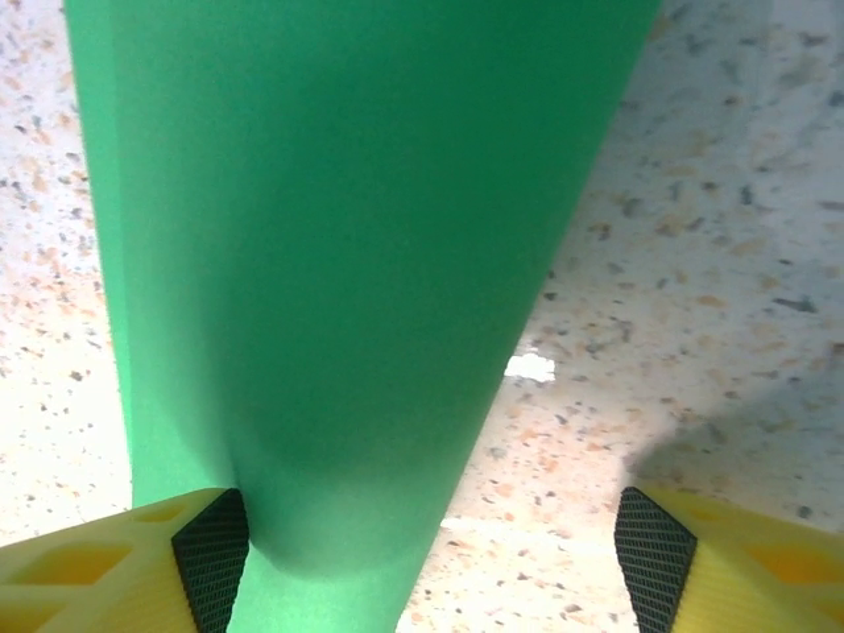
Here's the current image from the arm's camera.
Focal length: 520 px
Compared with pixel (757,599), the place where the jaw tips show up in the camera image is higher.
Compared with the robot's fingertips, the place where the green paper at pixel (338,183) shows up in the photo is higher.
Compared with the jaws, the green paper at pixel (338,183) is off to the left.
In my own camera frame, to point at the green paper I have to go up.
